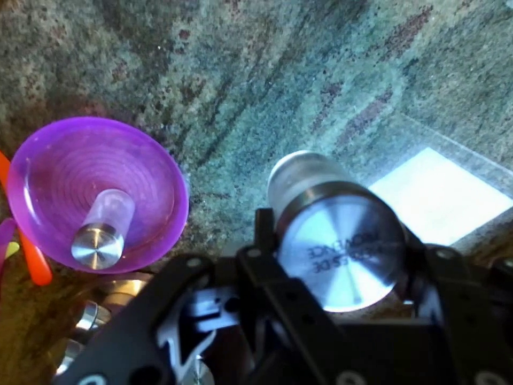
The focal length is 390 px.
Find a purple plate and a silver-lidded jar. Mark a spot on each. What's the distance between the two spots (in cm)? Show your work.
Purple plate: at (85, 155), depth ~ 41.5 cm
Silver-lidded jar: at (340, 228), depth ~ 13.5 cm
Offset across the image ~ 21.2 cm
Depth offset = 41.5 - 13.5 = 28.0 cm
Total distance = sqrt(offset across the image**2 + depth offset**2) = sqrt(21.2**2 + 28.0**2) = 35.1 cm
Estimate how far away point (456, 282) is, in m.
0.103
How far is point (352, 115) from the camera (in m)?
0.430
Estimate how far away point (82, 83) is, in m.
0.388
